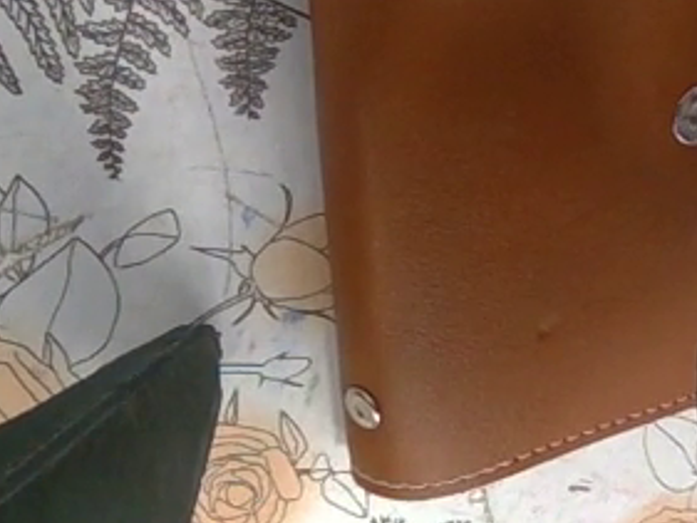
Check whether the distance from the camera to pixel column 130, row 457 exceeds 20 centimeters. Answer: no
